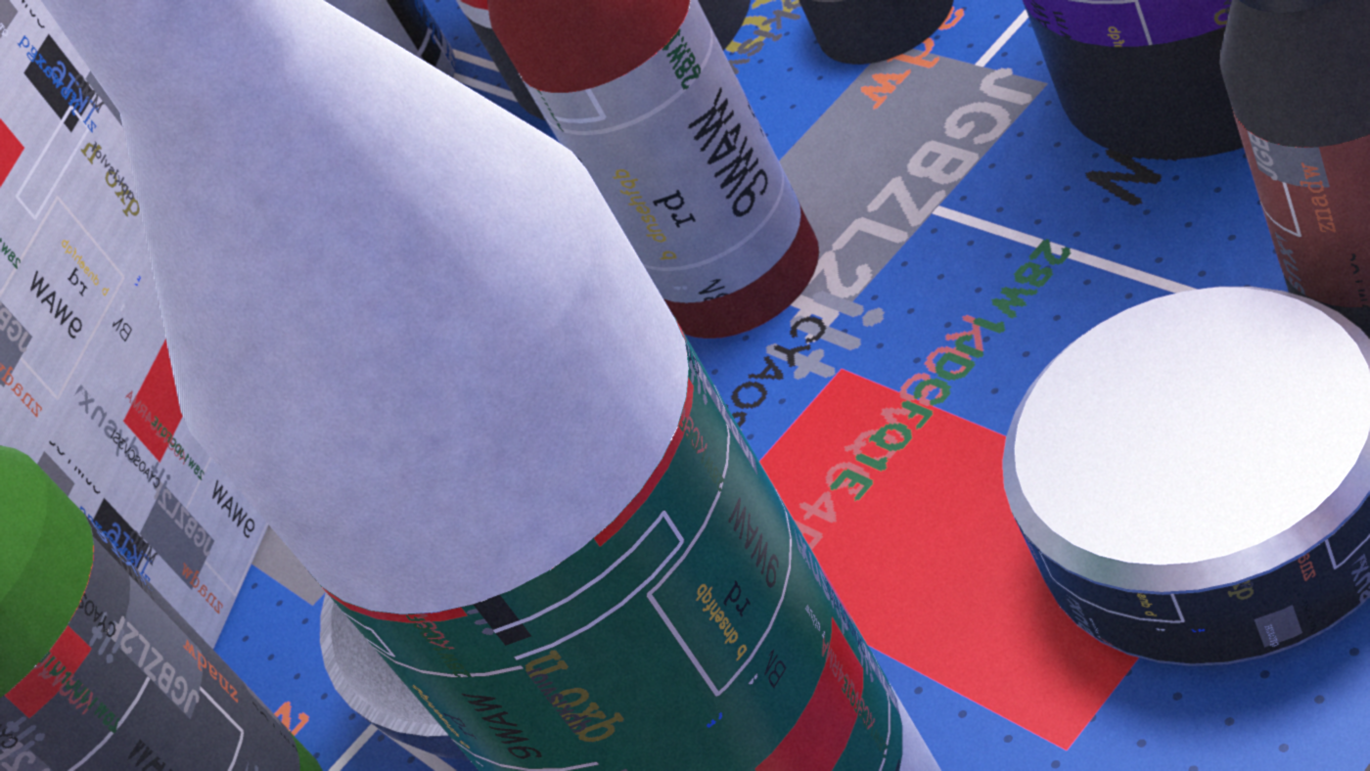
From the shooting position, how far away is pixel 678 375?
0.351m

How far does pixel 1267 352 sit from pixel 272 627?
279mm

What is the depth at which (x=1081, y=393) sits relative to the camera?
1.559ft

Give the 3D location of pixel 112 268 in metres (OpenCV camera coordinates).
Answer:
(-0.152, -0.031, 0.565)

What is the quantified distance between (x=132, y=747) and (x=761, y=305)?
0.683 feet

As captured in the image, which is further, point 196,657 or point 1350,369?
point 196,657

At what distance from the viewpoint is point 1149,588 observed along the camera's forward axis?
43.7cm

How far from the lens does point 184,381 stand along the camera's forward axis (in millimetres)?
330

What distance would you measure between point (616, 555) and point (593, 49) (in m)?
0.209

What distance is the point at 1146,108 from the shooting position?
1.820 feet

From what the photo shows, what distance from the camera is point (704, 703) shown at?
0.369m

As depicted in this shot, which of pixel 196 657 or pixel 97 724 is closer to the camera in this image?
pixel 97 724

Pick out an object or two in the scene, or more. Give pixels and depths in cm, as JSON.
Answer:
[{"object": "can", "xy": [1201, 475], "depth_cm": 44.7}]

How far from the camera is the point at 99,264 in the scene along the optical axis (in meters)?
0.561

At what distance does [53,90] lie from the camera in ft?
1.807

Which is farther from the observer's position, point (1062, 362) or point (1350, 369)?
point (1062, 362)

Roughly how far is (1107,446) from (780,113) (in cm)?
21.9

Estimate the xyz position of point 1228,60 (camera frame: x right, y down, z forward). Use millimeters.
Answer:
(117, -70, 459)
